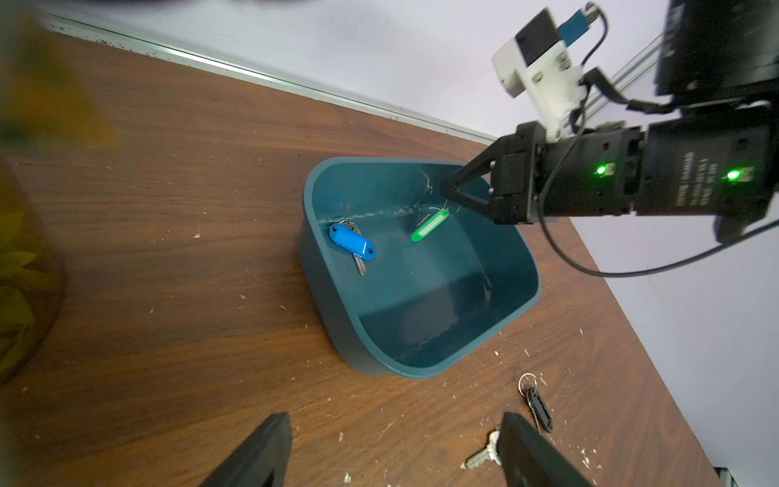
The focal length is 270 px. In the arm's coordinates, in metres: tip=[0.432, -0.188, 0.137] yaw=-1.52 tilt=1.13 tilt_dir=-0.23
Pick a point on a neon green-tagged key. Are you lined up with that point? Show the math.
Neon green-tagged key: pixel (429, 225)
Spot straight below the gripper: (298, 436)
Error right in the image: about 0.108 m
Error up in the image: about 0.197 m
Image right, in the arm's axes = (cos(yaw), sin(yaw)) = (cos(-1.52), sin(-1.52)) = (0.051, -0.999)
Image up, in the arm's axes = (-sin(yaw), cos(yaw)) = (0.999, 0.051)
Move = error right * image right + error up * image up = 0.108 * (0.051, -0.999) + 0.197 * (0.999, 0.051) = (0.202, -0.098) m
New position = tip + move = (0.432, -0.188) + (0.202, -0.098) = (0.634, -0.286) m
Distance to move = sqrt(0.202^2 + (-0.098)^2) = 0.225 m
Lined up (within 0.02 m)? 0.225 >= 0.02, so no
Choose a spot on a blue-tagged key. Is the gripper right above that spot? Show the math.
Blue-tagged key: pixel (351, 246)
Spot straight below the gripper: (298, 436)
Error right in the image: about 0.021 m
Error up in the image: about 0.144 m
Image right, in the arm's axes = (cos(yaw), sin(yaw)) = (cos(-1.52), sin(-1.52)) = (0.051, -0.999)
Image up, in the arm's axes = (-sin(yaw), cos(yaw)) = (0.999, 0.051)
Move = error right * image right + error up * image up = 0.021 * (0.051, -0.999) + 0.144 * (0.999, 0.051) = (0.145, -0.014) m
New position = tip + move = (0.432, -0.188) + (0.145, -0.014) = (0.577, -0.202) m
Distance to move = sqrt(0.145^2 + (-0.014)^2) = 0.146 m
Lined up (within 0.02 m)? 0.146 >= 0.02, so no
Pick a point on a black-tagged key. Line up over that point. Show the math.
Black-tagged key: pixel (539, 406)
Spot straight below the gripper: (298, 436)
Error right in the image: about 0.263 m
Error up in the image: about 0.034 m
Image right, in the arm's axes = (cos(yaw), sin(yaw)) = (cos(-1.52), sin(-1.52)) = (0.051, -0.999)
Image up, in the arm's axes = (-sin(yaw), cos(yaw)) = (0.999, 0.051)
Move = error right * image right + error up * image up = 0.263 * (0.051, -0.999) + 0.034 * (0.999, 0.051) = (0.047, -0.261) m
New position = tip + move = (0.432, -0.188) + (0.047, -0.261) = (0.479, -0.449) m
Distance to move = sqrt(0.047^2 + (-0.261)^2) = 0.265 m
Lined up already (within 0.02 m)? 0.265 >= 0.02, so no
